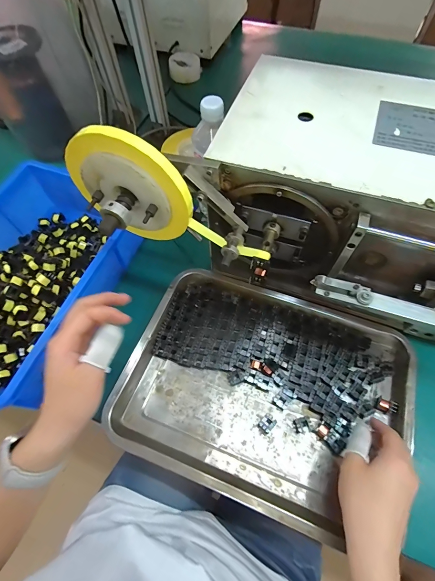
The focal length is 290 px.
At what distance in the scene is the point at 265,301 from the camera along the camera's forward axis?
477mm

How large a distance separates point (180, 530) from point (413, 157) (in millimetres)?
542

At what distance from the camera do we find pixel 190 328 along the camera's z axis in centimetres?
45.7

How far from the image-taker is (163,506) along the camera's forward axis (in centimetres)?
44.6

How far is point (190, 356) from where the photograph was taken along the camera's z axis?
1.436ft

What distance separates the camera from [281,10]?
1.924 m

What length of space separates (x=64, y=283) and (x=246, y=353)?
11.76 inches

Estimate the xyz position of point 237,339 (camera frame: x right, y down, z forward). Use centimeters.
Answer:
(3.0, 7.5, 45.2)

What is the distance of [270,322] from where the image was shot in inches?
18.10

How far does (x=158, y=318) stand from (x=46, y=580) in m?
0.304

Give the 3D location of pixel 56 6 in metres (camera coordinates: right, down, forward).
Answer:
(-0.265, -0.464, 0.481)

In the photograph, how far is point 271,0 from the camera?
185.4 centimetres

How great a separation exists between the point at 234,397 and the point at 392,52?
112.0cm

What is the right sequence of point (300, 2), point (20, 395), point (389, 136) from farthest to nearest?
point (300, 2) → point (20, 395) → point (389, 136)

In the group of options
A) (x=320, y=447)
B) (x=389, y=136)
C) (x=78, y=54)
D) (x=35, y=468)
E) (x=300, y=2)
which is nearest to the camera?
(x=35, y=468)

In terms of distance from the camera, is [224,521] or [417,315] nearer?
[417,315]

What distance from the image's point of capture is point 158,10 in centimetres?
70.8

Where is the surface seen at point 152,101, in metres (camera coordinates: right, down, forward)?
(-0.141, -0.407, 0.634)

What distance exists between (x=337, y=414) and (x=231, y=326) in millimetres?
191

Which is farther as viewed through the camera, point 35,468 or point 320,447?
point 320,447

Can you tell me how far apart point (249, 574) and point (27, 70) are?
89.0 centimetres

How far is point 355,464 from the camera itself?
0.325m

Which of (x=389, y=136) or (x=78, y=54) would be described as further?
(x=78, y=54)
